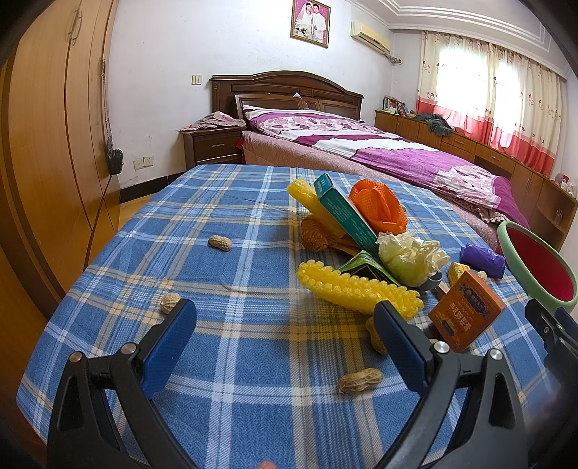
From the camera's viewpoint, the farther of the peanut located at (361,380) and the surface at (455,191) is the surface at (455,191).
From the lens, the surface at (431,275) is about 166 millimeters away.
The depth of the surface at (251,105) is 1741 millimeters.
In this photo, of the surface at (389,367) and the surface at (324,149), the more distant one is the surface at (324,149).
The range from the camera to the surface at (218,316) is 154 millimeters.
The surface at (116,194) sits 1285 millimeters from the camera.
